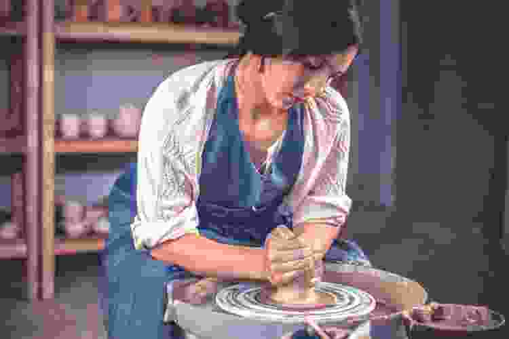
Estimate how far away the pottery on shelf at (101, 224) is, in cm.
273.6
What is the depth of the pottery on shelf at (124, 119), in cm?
277.7
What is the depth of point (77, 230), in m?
2.705
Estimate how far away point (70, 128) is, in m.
2.707
